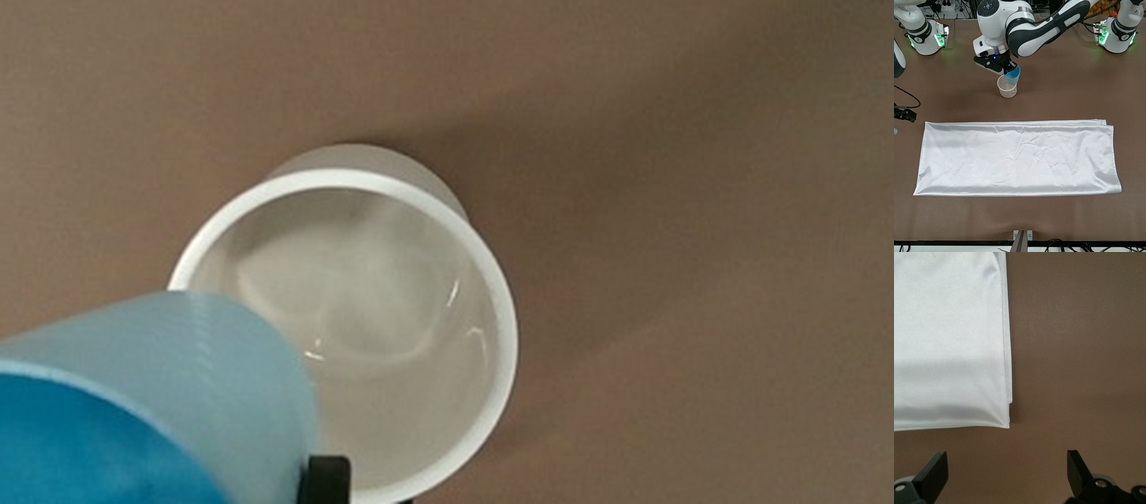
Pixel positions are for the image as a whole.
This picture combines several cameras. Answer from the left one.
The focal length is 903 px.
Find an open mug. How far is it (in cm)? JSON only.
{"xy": [361, 322], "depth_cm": 31.7}
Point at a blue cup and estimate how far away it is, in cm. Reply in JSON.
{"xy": [34, 500], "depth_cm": 17.5}
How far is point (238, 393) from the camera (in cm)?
14.6
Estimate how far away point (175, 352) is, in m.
0.15
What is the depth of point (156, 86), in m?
0.31
